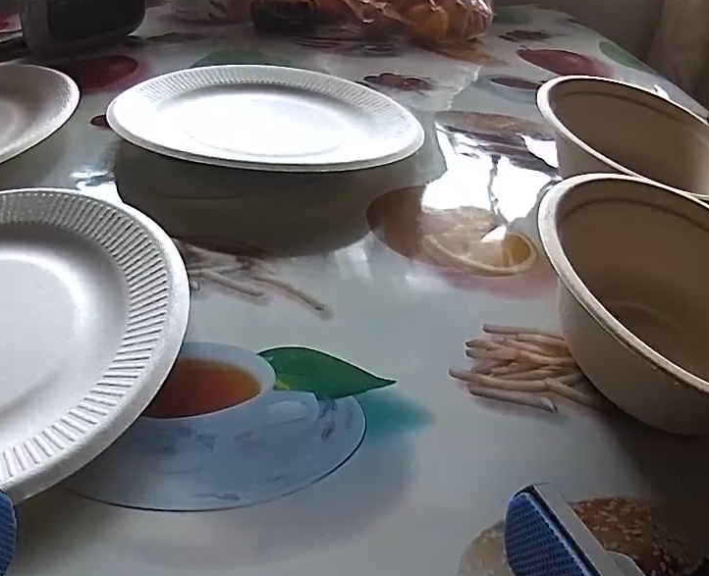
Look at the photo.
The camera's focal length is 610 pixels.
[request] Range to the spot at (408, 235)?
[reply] The depth is 278mm.
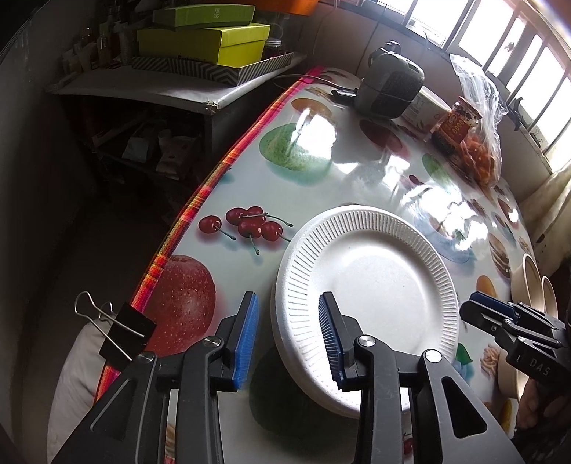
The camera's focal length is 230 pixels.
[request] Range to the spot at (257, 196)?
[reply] The depth is 204mm.
